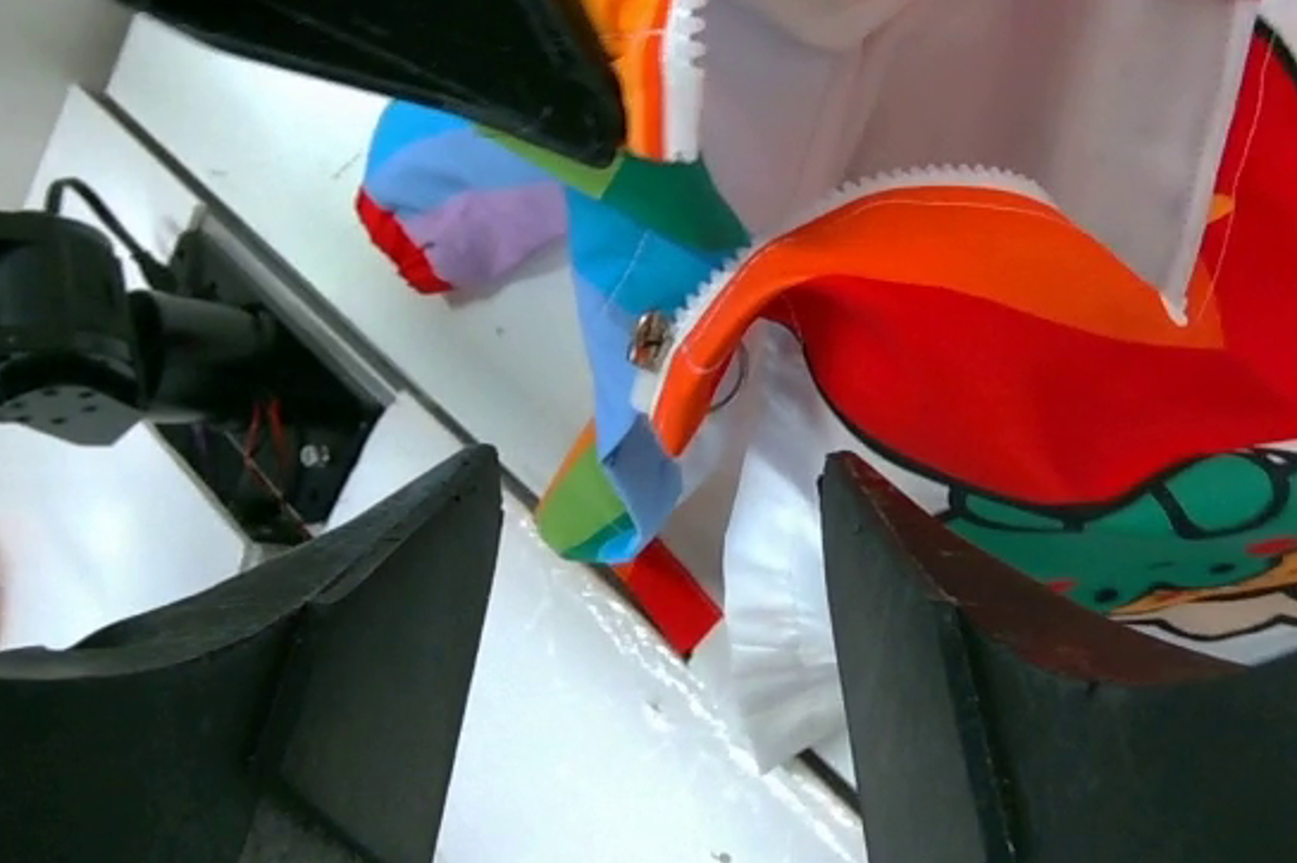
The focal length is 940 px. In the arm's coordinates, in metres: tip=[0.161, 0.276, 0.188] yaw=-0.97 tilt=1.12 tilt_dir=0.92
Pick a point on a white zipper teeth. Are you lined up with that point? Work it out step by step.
White zipper teeth: pixel (680, 94)
Where the gripper would land if it went straight down: (981, 483)
Offset right in the picture: about 0.013 m (as if seen from straight overhead; perspective puts the point's pixel left of the landing spot)
Offset up in the picture: about 0.056 m
Picture right, in the arm's axes = (cos(yaw), sin(yaw)) = (cos(-0.97), sin(-0.97)) = (0.565, -0.825)
Picture up, in the arm's axes = (-sin(yaw), cos(yaw)) = (0.825, 0.565)
Move = offset right * picture right + offset up * picture up = 0.013 * (0.565, -0.825) + 0.056 * (0.825, 0.565) = (0.054, 0.021) m
Target = tip + move = (0.161, 0.276) + (0.054, 0.021) = (0.215, 0.297) m
Length of the move = sqrt(0.054^2 + 0.021^2) = 0.058 m
Lined up (within 0.02 m)? 0.058 >= 0.02, so no
